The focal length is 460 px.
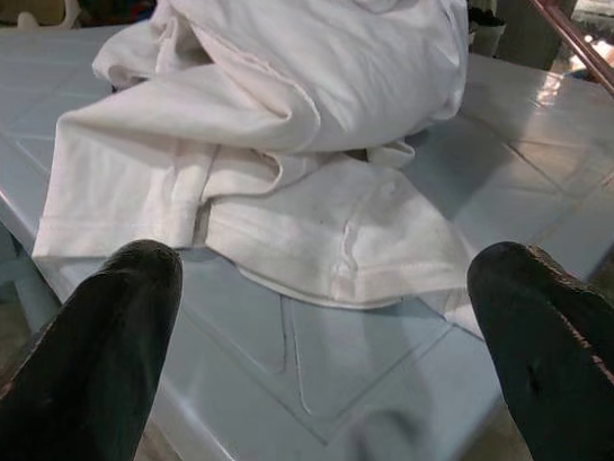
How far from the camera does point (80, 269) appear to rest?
223 millimetres

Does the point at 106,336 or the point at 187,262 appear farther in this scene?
the point at 187,262

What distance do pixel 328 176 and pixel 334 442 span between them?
13.6 cm

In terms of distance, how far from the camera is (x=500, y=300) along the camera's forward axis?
9.1 cm

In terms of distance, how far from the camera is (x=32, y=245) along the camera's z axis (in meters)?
0.25

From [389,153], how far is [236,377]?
163mm

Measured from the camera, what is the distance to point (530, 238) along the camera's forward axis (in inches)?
11.28

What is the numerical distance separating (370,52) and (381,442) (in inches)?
8.55

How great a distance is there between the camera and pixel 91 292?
7.2 cm

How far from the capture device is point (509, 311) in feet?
0.29

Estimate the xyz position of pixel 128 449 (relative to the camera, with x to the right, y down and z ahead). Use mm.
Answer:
(-30, 37, 75)

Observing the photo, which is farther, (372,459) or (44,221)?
(44,221)

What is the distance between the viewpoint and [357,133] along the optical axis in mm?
239

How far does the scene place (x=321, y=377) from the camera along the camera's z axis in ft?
0.59

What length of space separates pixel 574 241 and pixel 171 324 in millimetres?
279

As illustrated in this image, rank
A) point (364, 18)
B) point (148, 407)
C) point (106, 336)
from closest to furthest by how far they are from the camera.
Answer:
point (106, 336) → point (148, 407) → point (364, 18)

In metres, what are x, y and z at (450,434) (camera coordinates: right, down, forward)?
(0.052, 0.074, 0.165)

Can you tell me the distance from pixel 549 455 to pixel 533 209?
28.2 centimetres

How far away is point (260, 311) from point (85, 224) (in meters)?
0.10

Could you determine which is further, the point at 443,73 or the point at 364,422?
the point at 443,73

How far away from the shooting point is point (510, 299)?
8.7 cm

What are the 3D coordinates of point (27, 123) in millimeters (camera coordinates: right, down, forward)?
(-232, -89, 374)

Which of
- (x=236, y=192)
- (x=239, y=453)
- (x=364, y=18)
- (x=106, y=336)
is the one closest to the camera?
(x=106, y=336)
